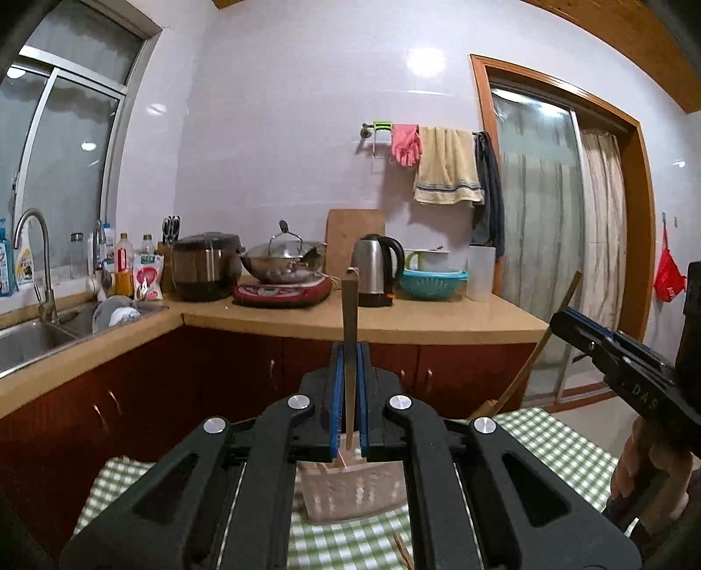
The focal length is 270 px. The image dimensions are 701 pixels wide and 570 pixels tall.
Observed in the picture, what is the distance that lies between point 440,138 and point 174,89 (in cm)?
154.0

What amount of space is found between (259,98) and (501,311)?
5.005 feet

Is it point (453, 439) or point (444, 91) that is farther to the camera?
point (444, 91)

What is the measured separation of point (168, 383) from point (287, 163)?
3.513 feet

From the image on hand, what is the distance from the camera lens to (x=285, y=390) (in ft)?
2.392

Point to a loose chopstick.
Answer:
(400, 548)

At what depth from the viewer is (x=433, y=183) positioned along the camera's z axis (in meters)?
1.068

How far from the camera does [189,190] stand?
1.271m

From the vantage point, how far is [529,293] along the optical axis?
1399mm

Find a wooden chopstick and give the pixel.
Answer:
[350,324]

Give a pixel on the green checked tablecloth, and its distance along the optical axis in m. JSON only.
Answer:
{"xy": [556, 443], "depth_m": 0.385}

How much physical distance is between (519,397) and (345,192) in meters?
1.072

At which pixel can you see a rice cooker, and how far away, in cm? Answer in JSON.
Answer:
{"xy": [204, 264], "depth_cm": 84.3}

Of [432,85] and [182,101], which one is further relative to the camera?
[182,101]

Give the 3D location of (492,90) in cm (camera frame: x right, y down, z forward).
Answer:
(88.1, -120.3, 119.1)

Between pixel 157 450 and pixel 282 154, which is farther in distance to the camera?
pixel 282 154

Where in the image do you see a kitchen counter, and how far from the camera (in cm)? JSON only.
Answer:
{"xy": [394, 319], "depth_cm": 74.0}

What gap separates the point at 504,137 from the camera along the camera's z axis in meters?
1.276

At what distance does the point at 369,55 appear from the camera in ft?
3.466

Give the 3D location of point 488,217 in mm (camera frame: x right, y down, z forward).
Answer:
(591, -284, 1028)

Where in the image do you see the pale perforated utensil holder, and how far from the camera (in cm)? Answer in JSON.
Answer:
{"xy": [355, 493], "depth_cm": 27.7}

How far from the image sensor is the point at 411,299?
1.000 metres

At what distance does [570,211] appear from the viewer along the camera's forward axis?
1.280 meters
